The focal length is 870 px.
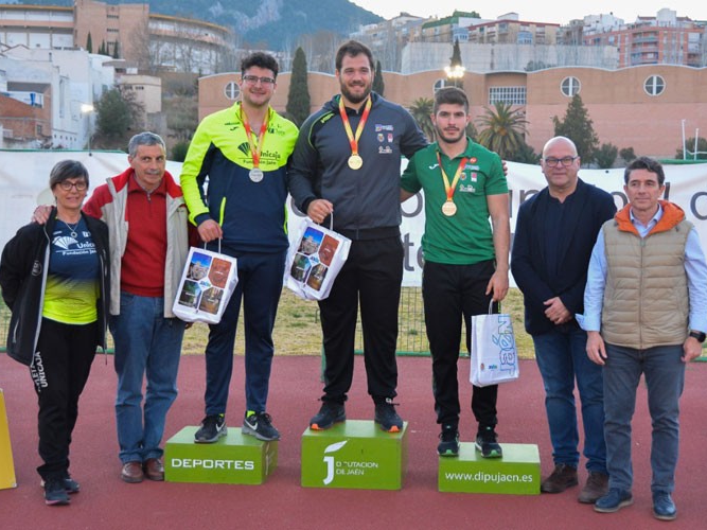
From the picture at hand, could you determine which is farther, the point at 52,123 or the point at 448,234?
the point at 52,123

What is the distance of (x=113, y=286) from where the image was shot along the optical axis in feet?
16.3

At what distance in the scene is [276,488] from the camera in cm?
511

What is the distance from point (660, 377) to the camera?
4562 millimetres

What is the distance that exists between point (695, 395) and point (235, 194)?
4.54 metres

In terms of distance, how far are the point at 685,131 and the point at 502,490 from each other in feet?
248

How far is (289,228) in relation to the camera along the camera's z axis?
8.58 m

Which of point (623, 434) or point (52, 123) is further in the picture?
point (52, 123)

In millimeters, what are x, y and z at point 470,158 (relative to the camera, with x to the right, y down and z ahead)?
(675, -617, 5044)

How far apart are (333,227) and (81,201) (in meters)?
1.44

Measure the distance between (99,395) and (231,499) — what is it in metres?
2.77

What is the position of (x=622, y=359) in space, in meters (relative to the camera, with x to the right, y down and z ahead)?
(1.44, 0.51, 4.63)

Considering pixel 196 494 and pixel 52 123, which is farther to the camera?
pixel 52 123

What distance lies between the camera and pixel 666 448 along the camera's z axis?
182 inches

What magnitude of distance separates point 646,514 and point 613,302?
116 centimetres

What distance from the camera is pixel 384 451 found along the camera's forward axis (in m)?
5.06

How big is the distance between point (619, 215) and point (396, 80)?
249 ft

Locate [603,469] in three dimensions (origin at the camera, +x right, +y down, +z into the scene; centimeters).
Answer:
(143, 117, 498)

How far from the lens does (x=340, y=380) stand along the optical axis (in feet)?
17.5

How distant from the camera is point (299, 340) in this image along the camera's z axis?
10351mm

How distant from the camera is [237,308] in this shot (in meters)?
5.31
